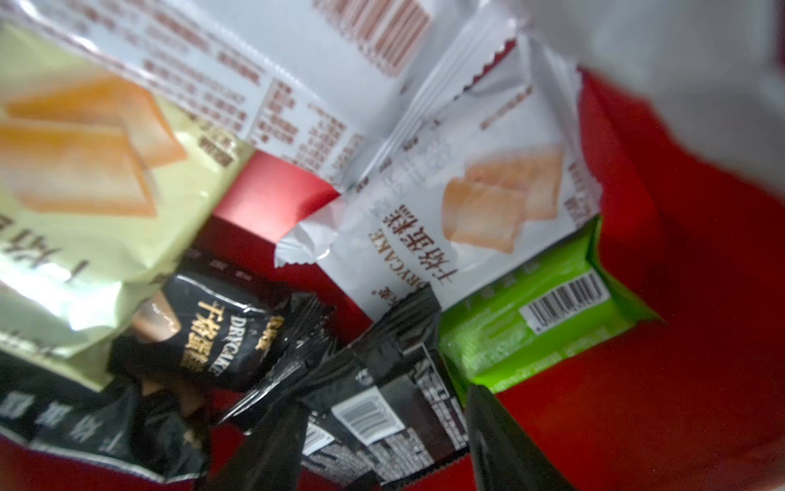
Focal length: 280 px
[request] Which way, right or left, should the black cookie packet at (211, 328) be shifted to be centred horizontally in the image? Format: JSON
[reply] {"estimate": "right"}
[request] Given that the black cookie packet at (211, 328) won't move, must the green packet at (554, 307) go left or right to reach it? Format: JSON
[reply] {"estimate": "left"}
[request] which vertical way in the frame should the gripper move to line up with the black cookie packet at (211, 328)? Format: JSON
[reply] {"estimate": "up"}
